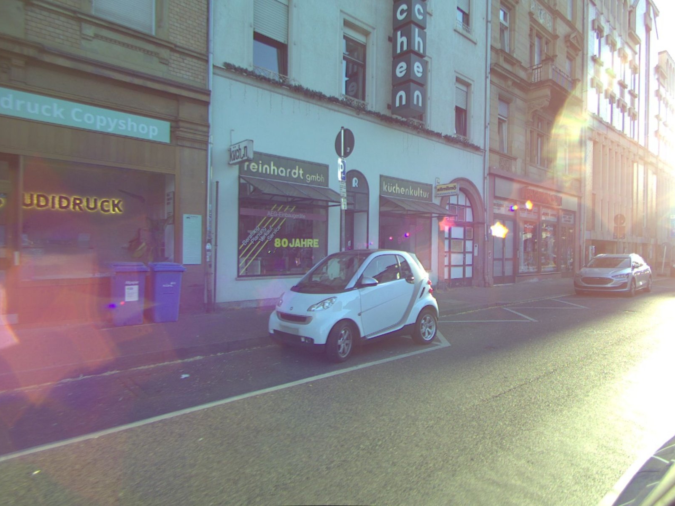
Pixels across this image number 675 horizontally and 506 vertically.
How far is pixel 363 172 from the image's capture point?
1206 centimetres

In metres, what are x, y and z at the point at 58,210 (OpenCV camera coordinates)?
(-6.73, -0.99, 9.92)

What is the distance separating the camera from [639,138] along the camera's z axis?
3099 centimetres

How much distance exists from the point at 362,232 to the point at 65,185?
7.82 meters

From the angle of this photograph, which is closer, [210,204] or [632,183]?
[210,204]

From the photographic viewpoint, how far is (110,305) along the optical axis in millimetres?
7589

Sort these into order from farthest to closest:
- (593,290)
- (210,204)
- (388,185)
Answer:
(593,290)
(388,185)
(210,204)

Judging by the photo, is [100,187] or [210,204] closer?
[210,204]

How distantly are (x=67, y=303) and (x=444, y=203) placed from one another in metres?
11.6

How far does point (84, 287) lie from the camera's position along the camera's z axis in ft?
24.1

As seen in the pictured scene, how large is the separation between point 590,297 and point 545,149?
9.64 meters

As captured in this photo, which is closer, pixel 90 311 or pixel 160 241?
pixel 90 311

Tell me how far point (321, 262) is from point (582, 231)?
71.5 feet

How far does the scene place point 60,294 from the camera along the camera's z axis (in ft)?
23.3

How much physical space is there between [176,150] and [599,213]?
2625cm

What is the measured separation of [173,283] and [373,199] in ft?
21.3

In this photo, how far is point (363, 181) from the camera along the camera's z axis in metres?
12.4

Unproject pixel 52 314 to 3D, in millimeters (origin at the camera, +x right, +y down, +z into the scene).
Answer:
(-4875, 1009, 7055)

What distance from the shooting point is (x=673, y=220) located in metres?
39.3

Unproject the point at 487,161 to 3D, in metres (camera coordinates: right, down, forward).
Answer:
(5.91, -3.47, 16.58)

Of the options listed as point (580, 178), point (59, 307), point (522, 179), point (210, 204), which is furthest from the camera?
point (580, 178)

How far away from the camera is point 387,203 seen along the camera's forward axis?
1362 cm

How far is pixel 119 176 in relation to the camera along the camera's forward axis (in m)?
10.8
